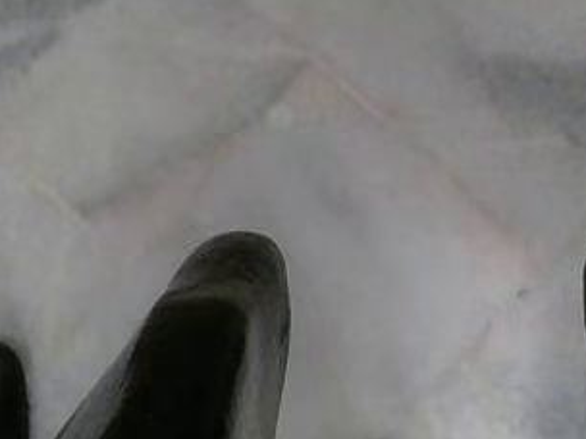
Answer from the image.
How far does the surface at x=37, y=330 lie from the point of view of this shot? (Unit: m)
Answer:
0.69
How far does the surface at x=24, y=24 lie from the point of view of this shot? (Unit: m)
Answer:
0.76
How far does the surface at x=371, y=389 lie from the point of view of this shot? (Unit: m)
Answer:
0.64
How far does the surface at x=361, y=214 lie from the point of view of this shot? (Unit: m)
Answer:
0.67
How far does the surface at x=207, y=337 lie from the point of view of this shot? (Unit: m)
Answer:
0.07
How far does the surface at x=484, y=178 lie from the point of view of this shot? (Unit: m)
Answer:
0.67
